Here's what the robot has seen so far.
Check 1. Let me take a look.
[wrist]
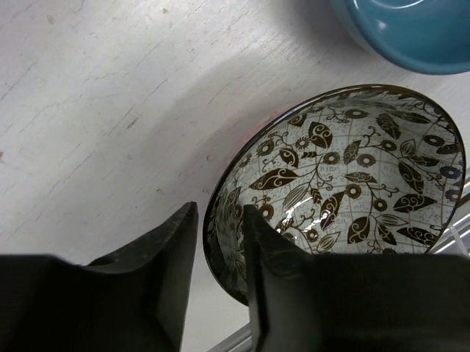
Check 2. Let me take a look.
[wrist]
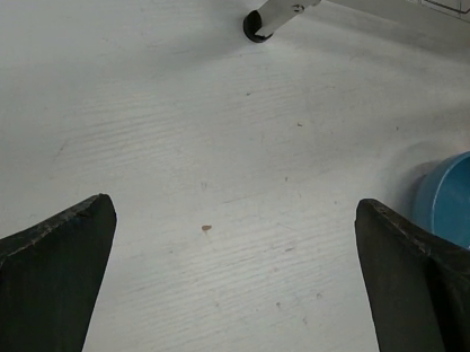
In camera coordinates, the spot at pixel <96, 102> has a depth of two hundred eighty-four millimetres.
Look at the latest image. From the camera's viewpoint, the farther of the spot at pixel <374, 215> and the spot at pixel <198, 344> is the spot at pixel <198, 344>.
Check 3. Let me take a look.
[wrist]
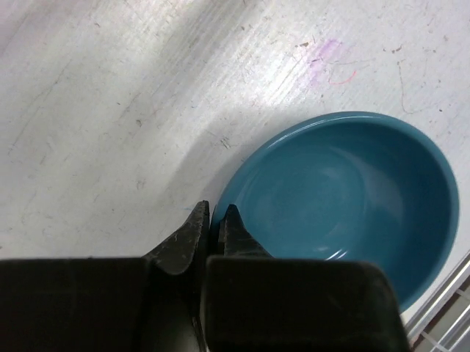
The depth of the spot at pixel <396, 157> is one hundred forty-two millimetres.
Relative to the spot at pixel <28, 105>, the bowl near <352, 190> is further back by thirty-five millimetres.
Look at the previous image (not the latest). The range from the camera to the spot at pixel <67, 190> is two hundred seventy-seven millimetres.
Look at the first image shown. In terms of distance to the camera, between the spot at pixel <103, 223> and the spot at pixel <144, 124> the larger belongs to the spot at pixel <103, 223>.
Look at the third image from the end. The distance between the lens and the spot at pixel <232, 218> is one hundred forty-five millimetres.
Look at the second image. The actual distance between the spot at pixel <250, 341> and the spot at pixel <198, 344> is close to thirty-eight millimetres.
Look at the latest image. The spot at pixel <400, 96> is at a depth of one hundred seventy-one millimetres.
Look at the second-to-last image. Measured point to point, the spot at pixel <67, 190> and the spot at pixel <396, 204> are two hundred fifty-five millimetres apart.
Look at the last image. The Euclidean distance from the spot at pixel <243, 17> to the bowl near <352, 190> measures one hundred ten millimetres.
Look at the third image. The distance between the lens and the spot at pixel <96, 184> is one hundred forty-four millimetres.
